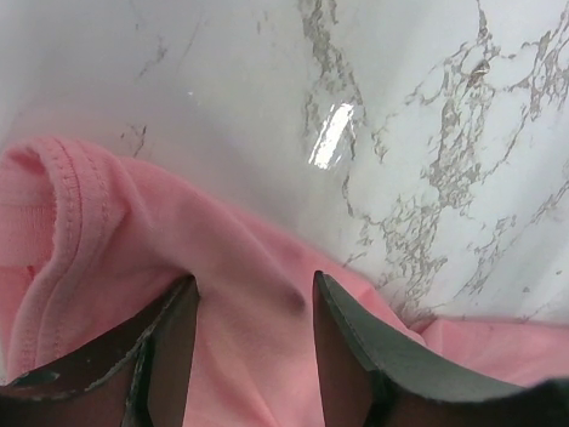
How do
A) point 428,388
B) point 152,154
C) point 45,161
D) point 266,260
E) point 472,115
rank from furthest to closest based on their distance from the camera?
point 472,115 > point 266,260 > point 152,154 > point 45,161 > point 428,388

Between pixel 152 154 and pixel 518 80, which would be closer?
pixel 152 154

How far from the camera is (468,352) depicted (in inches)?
9.26

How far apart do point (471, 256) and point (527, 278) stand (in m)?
0.052

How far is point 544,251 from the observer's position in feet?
0.784

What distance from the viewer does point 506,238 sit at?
0.219 metres

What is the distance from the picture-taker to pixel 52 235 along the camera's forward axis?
0.376ft

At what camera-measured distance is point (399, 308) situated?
209mm

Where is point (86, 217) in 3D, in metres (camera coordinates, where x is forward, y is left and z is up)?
(0.108, 0.046, -0.001)

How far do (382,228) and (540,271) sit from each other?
0.118 m

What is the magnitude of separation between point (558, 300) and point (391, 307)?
12.7 centimetres

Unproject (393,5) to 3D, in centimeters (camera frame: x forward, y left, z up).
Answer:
(13.6, -3.0, 5.8)

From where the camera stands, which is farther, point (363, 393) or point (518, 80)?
point (518, 80)

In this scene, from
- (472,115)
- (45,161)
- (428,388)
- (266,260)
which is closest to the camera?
(428,388)

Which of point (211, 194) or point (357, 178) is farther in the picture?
point (357, 178)

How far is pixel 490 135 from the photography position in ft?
0.591

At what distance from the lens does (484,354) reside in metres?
0.243

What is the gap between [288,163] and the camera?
146mm

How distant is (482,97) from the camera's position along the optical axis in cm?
16.9

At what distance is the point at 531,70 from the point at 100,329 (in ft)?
0.552

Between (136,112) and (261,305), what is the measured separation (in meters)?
0.072

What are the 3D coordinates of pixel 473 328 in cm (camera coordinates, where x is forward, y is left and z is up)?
(23.6, -9.2, -5.6)

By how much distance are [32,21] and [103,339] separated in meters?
0.069
